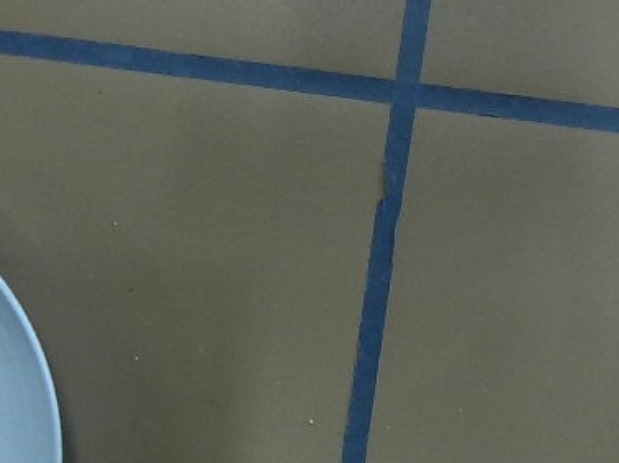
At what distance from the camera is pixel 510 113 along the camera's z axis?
12.60 inches

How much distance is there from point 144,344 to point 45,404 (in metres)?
0.046

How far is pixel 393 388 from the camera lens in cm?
31.8

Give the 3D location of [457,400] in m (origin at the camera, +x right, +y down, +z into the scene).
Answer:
(0.062, 0.071, 0.318)

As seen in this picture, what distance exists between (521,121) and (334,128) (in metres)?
0.078

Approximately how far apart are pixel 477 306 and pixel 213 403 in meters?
0.119

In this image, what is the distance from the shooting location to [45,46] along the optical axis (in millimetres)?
322

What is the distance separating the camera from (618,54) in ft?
1.050

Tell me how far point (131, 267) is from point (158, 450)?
0.259ft

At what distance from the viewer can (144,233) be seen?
1.050 ft

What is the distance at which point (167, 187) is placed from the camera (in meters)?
0.320

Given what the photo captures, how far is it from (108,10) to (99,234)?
0.095 metres

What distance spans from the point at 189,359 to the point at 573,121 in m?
0.190

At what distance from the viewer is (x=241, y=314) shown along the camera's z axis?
31.9 centimetres

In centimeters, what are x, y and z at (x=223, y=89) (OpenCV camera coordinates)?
(-3.6, -6.0, 32.1)

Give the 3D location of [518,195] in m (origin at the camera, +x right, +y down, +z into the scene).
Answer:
(0.087, -0.015, 0.319)

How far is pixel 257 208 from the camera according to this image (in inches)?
12.60

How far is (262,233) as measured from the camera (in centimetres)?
32.0
